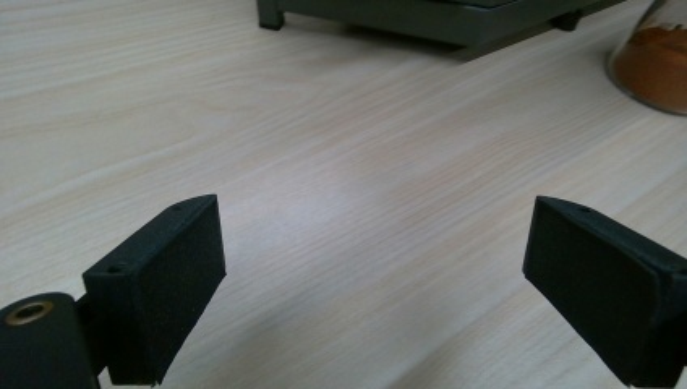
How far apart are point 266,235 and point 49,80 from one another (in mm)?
206

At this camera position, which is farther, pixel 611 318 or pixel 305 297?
pixel 305 297

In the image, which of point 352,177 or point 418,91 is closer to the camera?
point 352,177

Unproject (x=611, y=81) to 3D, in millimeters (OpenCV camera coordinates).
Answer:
(223, -94, 291)

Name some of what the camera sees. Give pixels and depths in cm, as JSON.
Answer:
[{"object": "orange jar", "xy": [653, 68], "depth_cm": 25.9}]

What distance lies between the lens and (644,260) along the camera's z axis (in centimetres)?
6.4

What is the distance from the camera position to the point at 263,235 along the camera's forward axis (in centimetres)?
17.7

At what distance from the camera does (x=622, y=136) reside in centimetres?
24.8

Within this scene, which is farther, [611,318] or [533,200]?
[533,200]

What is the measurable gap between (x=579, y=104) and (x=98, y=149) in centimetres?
33.4

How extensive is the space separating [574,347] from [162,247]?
0.172 metres

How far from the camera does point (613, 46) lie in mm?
328

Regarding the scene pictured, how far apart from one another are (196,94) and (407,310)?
0.644 feet

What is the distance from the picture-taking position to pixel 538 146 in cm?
23.5

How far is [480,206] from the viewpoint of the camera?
20.0 cm

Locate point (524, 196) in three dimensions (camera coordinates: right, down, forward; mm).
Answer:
(106, 1, 207)

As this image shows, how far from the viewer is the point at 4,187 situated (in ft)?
0.611

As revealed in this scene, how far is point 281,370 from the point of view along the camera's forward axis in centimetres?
14.0
